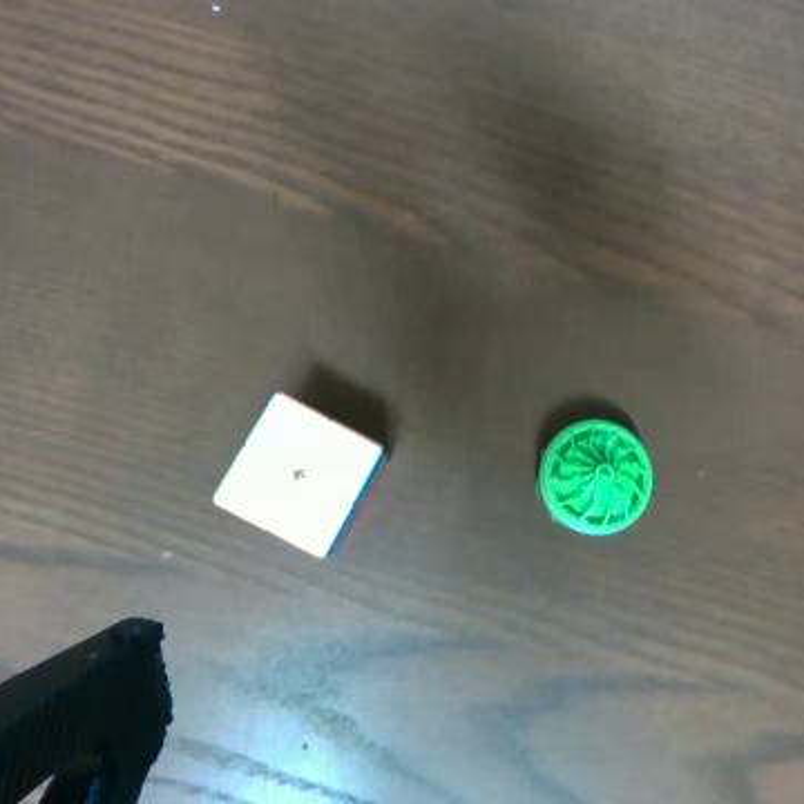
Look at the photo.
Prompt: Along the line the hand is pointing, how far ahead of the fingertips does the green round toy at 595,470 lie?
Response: ~20.9cm

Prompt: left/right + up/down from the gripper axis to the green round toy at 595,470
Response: right 4.2cm, down 9.9cm

